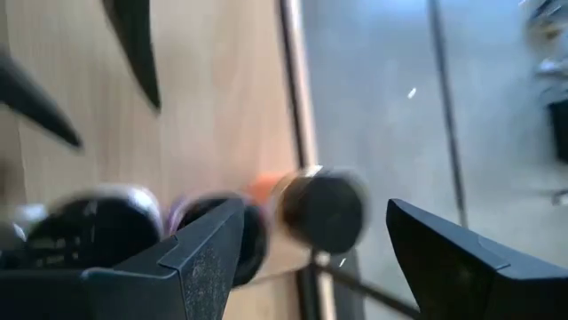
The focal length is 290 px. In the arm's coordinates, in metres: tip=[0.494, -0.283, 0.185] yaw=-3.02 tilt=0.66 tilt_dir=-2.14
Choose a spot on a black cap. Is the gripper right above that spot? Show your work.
Black cap: pixel (322, 204)
Going straight down, the gripper lands at: (226, 203)
Gap right in the picture ≈ 0.021 m
Gap up in the picture ≈ 0.001 m
Picture right, in the arm's axes = (cos(yaw), sin(yaw)) = (cos(-3.02), sin(-3.02)) = (-0.993, -0.121)
Picture up, in the arm's axes = (-sin(yaw), cos(yaw)) = (0.121, -0.993)
Move = gap right · picture right + gap up · picture up = 0.021 · (-0.993, -0.121) + 0.001 · (0.121, -0.993) = (-0.021, -0.004) m
New position = tip + move = (0.494, -0.283) + (-0.021, -0.004) = (0.473, -0.287) m
Distance to move = √((-0.021)² + (-0.004)²) = 0.021 m
Lined up (within 0.02 m)? 0.021 ≥ 0.02, so no
